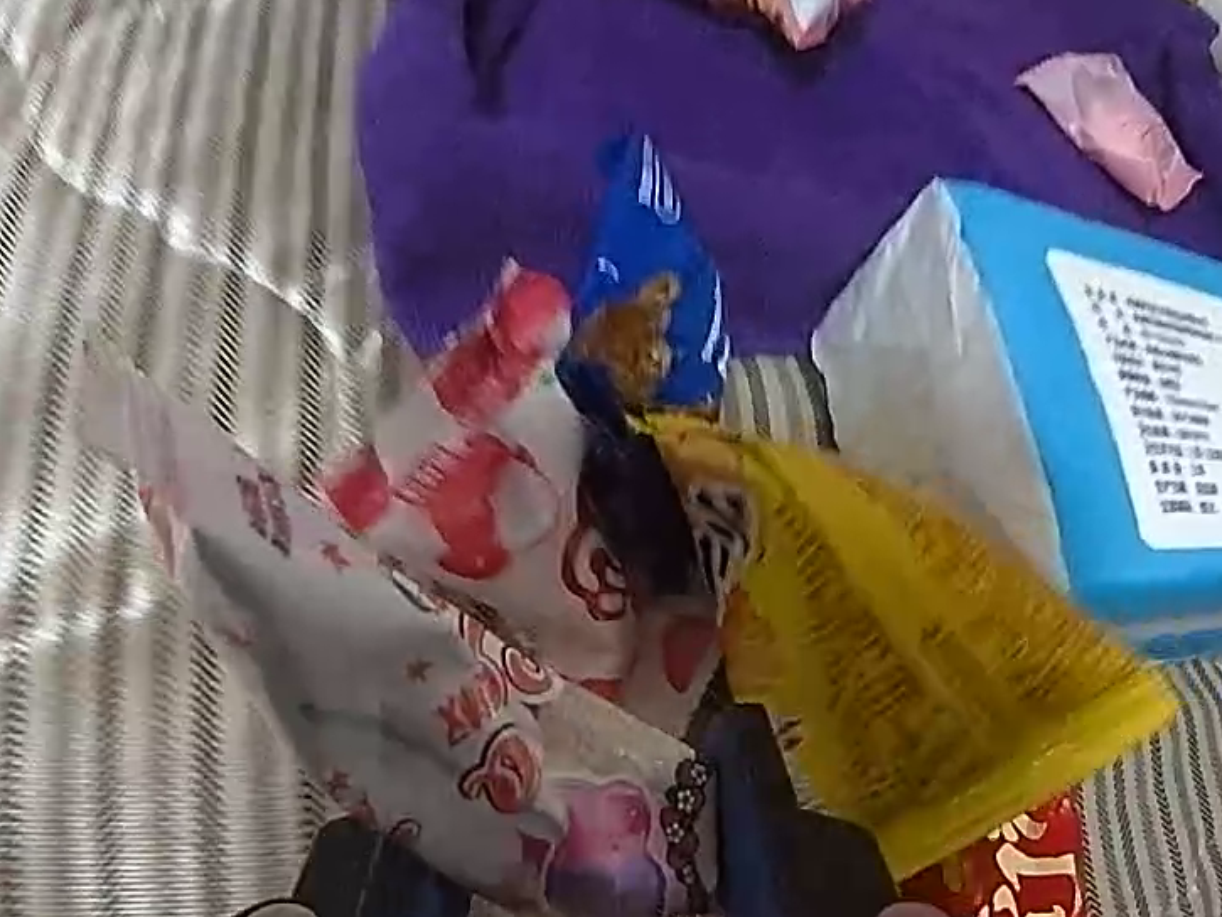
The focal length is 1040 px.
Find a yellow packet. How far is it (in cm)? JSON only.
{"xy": [922, 671], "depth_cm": 13.8}
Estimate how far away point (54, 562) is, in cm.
15.3
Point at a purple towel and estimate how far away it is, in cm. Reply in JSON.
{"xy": [538, 32], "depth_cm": 24.8}
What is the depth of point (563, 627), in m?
0.159
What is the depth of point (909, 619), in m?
0.138
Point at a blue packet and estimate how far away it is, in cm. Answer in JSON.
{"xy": [651, 337], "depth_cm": 16.5}
